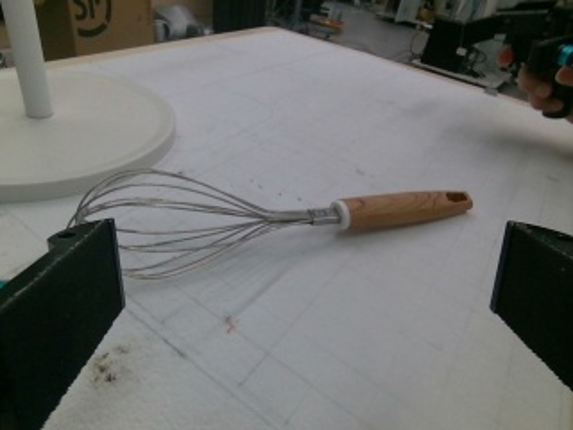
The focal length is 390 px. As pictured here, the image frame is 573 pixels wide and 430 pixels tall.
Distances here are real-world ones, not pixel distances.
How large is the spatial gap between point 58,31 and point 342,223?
1801 mm

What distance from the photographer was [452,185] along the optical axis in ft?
1.115

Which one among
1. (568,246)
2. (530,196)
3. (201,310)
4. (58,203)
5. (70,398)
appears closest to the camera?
(568,246)

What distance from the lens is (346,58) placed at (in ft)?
2.114

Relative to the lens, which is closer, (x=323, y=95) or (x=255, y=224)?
(x=255, y=224)

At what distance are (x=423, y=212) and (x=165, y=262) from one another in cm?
17.5

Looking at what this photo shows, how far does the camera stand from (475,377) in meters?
0.187

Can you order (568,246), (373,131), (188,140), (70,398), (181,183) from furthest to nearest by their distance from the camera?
(373,131), (188,140), (181,183), (70,398), (568,246)

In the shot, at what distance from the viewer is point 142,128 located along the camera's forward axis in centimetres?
31.0

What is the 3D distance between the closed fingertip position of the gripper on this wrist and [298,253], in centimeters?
12.1

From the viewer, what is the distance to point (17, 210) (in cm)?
22.1

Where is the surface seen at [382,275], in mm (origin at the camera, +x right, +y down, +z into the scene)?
(56, 36, 233)

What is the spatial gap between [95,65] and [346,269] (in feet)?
1.254

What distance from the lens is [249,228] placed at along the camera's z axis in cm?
24.5

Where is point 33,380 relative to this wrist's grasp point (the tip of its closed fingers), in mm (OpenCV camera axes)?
(-46, 19, -53)

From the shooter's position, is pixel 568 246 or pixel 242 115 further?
pixel 242 115

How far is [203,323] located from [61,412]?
0.214 feet

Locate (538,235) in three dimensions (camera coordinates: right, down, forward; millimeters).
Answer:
(52, 4, 83)

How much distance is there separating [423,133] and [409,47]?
3.456 m

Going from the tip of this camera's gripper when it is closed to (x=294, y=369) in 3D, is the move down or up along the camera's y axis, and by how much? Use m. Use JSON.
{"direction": "down", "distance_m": 0.061}

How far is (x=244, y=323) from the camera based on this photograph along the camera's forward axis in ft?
0.613

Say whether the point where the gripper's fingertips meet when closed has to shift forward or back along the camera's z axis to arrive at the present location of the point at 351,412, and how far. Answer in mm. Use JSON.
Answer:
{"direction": "forward", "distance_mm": 47}

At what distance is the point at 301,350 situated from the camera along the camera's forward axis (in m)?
0.181

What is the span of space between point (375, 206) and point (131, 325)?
0.527 ft

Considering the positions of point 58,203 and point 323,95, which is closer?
point 58,203

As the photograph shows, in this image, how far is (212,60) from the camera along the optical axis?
0.520 m

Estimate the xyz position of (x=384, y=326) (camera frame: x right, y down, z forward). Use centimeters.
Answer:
(5.0, 5.7, 20.1)
